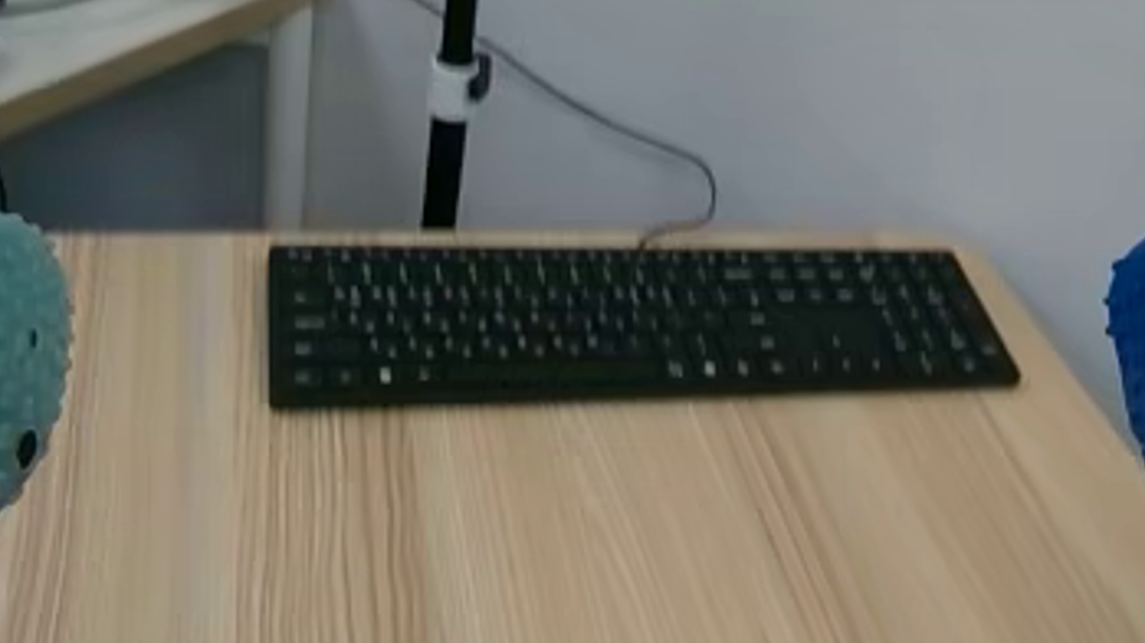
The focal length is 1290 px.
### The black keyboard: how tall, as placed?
Roughly 2 centimetres

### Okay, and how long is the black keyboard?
Roughly 41 centimetres

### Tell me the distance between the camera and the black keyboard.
Roughly 65 centimetres

